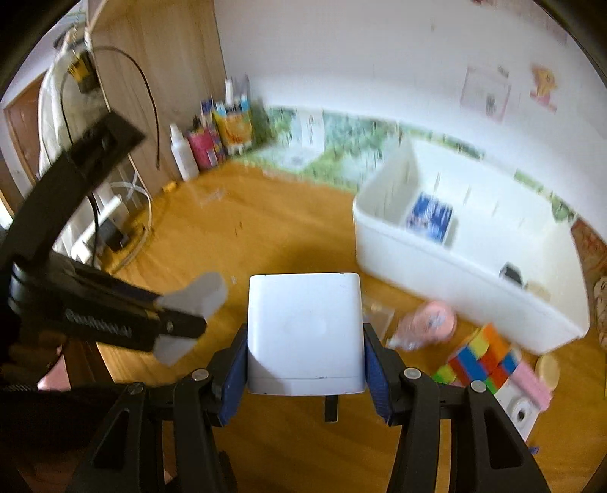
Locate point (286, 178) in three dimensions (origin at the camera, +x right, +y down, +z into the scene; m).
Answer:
(-0.038, -0.164, 0.405)

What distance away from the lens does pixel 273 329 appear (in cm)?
9.9

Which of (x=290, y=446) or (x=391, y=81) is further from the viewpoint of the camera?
(x=391, y=81)

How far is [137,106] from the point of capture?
0.915ft

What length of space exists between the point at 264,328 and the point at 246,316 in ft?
0.533

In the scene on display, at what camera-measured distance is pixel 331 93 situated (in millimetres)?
341

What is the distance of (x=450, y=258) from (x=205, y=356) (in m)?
0.254

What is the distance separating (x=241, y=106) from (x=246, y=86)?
0.076 meters

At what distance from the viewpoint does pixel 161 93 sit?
30.1 centimetres

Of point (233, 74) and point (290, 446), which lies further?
point (233, 74)

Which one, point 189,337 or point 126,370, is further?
point 126,370

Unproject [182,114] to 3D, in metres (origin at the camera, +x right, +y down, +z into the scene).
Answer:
(-0.267, -0.329, 0.368)

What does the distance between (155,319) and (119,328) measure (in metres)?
0.020

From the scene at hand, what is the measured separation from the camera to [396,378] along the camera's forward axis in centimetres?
7.5

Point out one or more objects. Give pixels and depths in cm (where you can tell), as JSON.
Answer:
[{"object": "white rounded box", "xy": [303, 330], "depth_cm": 9.9}, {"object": "white divided storage bin", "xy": [470, 250], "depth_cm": 27.5}, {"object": "colourful cube puzzle", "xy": [482, 357], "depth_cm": 14.4}, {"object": "round tan lid", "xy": [548, 370]}]

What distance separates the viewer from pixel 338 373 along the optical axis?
3.63 inches

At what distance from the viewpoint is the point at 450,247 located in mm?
281

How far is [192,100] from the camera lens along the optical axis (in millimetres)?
371
